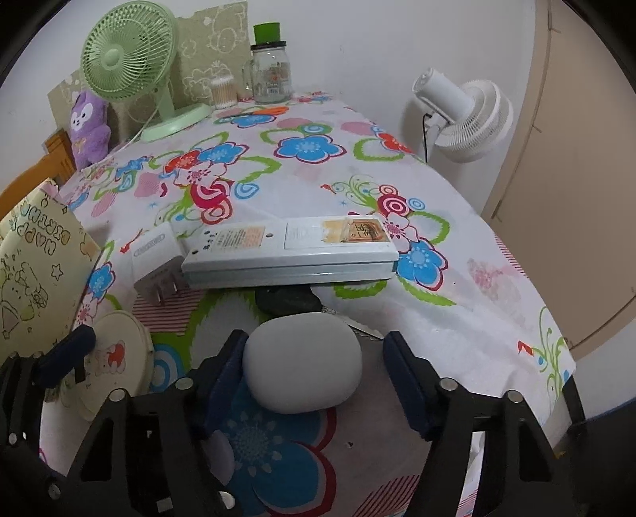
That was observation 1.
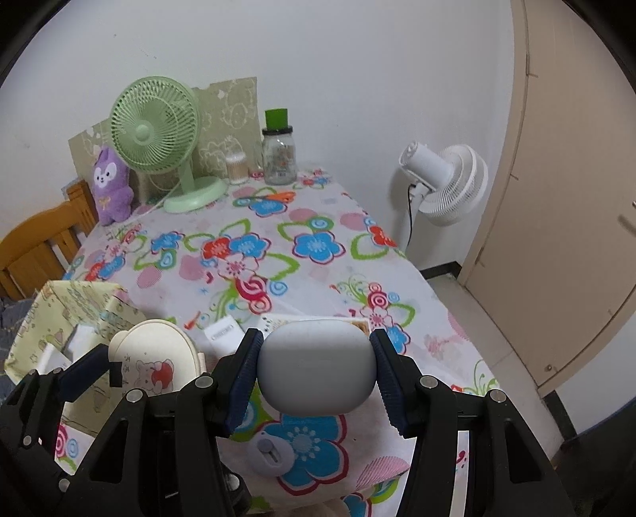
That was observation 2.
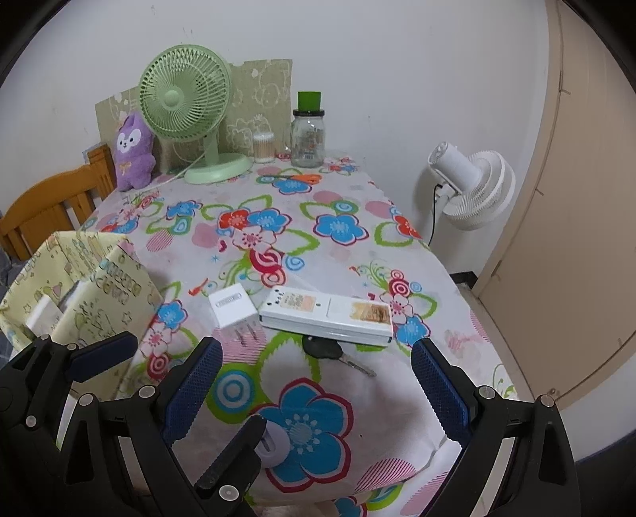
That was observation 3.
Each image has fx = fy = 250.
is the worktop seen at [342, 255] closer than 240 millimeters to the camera no
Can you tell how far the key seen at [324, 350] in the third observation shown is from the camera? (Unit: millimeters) 214 millimeters
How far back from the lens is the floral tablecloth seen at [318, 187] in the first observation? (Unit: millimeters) 206 millimeters
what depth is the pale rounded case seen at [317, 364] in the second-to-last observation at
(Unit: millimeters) 101 millimeters
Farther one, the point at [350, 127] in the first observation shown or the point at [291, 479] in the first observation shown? the point at [350, 127] in the first observation shown
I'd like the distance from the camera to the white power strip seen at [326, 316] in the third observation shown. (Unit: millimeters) 214 millimeters
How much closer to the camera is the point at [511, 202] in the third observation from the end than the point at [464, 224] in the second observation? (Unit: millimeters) 241 millimeters
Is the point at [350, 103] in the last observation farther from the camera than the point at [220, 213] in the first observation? yes
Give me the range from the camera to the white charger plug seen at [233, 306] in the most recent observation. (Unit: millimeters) 219 millimeters
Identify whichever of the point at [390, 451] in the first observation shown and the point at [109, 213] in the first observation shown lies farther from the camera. the point at [109, 213] in the first observation shown
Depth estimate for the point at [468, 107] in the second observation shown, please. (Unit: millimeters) 655 millimeters
